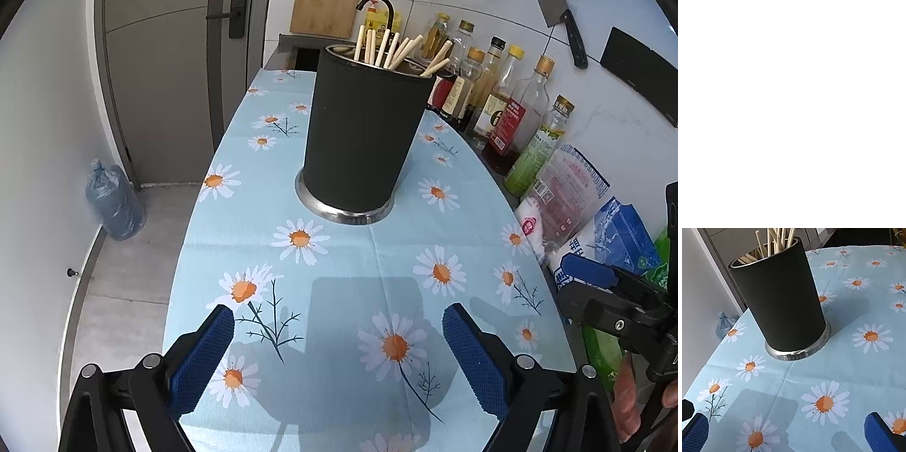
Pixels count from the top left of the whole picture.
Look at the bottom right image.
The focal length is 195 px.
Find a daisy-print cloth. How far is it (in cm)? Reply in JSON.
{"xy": [849, 373], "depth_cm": 25.6}
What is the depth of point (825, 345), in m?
0.306
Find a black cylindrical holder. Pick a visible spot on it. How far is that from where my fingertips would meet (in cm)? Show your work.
Where the fingertips would meet: at (786, 415), depth ≈ 12.9 cm
Black cylindrical holder: at (779, 301), depth ≈ 24.2 cm
Forward = object depth - fingertip depth = 24.2 - 12.9 = 11.3 cm
Right of the fingertips ≈ -0.8 cm
Down from the fingertips ≈ -11.5 cm
Distance = √(forward² + right² + down²) = √(11.3² + (-0.8)² + (-11.5)²) = 16.1 cm
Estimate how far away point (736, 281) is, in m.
0.242
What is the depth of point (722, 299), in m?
1.675
